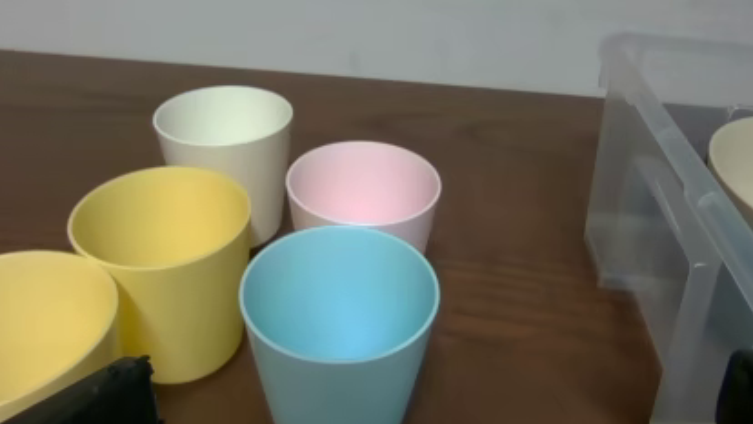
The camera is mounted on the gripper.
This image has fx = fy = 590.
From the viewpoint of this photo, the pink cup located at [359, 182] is 0.334 m away.
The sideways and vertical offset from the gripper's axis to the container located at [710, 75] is 0.179 m to the right and 0.034 m down.
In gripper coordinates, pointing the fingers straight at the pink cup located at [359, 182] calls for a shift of 0.038 m to the left and 0.078 m down.
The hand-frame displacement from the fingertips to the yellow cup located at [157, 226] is 0.135 m to the left, 0.081 m down and 0.184 m forward.
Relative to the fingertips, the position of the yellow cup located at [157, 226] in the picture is higher.
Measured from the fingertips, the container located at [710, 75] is 0.344 m away.
